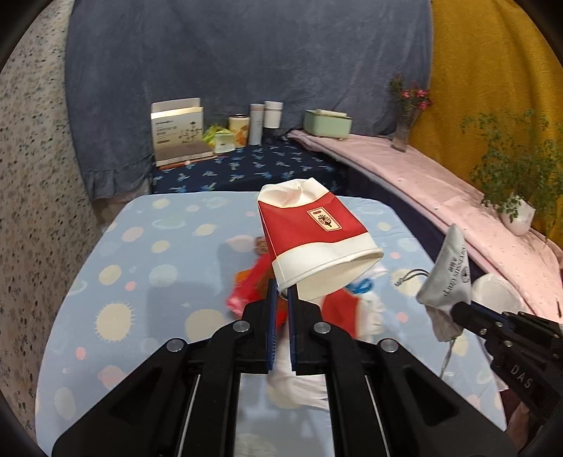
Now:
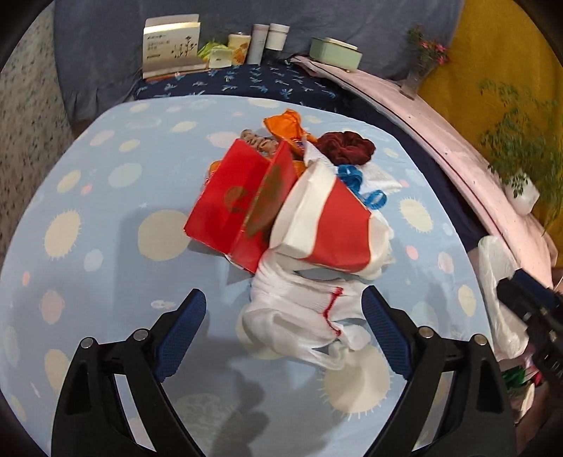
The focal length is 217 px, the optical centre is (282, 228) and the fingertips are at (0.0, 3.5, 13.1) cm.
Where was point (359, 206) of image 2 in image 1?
[349, 296]
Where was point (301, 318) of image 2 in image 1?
[311, 380]
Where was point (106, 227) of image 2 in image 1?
[156, 321]
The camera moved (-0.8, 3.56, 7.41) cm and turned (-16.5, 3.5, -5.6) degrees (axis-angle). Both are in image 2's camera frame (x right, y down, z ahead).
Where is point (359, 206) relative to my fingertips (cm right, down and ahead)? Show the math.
Match in image 1: (349, 296)
Lens distortion: too large to triangulate
Depth by eye ~ 17.0 cm
Right of the camera ~ 6.4 cm
Down from the camera ~ -1.8 cm
Offset = (right, down, depth) - fingertips = (6.4, -1.8, 17.0) - (0.0, 3.5, 13.1) = (6.4, -5.3, 3.9) cm
Would the fingertips close on that exact spot? no
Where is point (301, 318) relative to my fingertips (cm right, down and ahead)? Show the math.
Match in image 1: (311, 380)
Lens distortion: too large to triangulate
Depth by eye ~ 13.8 cm
Right of the camera ~ 1.3 cm
Down from the camera ~ 6.2 cm
Offset = (right, down, depth) - fingertips = (1.3, 6.2, 13.8) - (0.0, 3.5, 13.1) = (1.3, 2.7, 0.7) cm
Would the fingertips close on that exact spot? no
